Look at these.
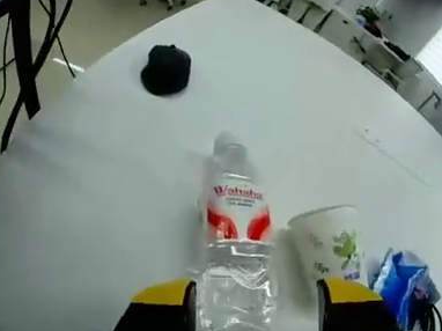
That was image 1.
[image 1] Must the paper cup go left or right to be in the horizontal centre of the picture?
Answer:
Left.
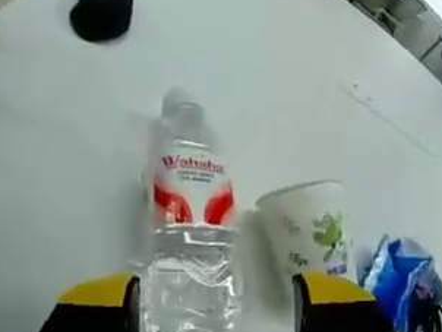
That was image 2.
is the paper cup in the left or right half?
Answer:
Right.
